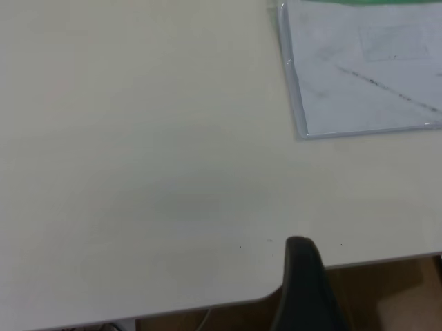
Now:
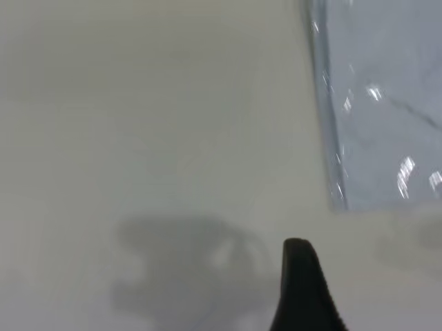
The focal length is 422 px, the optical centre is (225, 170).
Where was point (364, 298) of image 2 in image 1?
[329, 206]
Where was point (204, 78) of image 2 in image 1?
[198, 55]
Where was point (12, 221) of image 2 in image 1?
[47, 145]
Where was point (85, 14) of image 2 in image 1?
[113, 17]
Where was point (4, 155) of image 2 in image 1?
[46, 102]
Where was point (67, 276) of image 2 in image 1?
[86, 184]
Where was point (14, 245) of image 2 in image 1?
[47, 161]
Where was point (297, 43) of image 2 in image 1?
[267, 35]
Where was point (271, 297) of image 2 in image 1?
[250, 203]
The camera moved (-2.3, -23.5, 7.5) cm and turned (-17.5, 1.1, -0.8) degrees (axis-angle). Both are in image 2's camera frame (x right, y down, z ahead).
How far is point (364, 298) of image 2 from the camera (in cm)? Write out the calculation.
Match in image 1: (329, 206)
Lens distortion: small
Without the rotation = (329, 206) rotated by (17.5, -1.1, 0.8) degrees = (323, 77)
Parallax in y = 77 - 298 = -221 px
Pixels from centre = 77 - 170 = -93 px
Depth = (focal length * move down - pixels from centre * move ahead) / parallax = (422 * (-23.5) - (-93) * 7.5) / (-221) = (-9917 - (-697.5)) / (-221) = -9219.5 / (-221) = 41.7 cm
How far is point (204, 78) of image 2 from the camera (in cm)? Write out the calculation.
Match in image 1: (198, 55)
Lens distortion: small
Without the rotation = (198, 55) rotated by (17.5, -1.1, 0.8) degrees = (188, -102)
Parallax in y = -102 - 78 = -180 px
Pixels from centre = -102 - 170 = -272 px
Depth = (focal length * move down - pixels from centre * move ahead) / parallax = (422 * (-23.5) - (-272) * 7.5) / (-180) = (-9917 - (-2040)) / (-180) = -7877 / (-180) = 43.8 cm
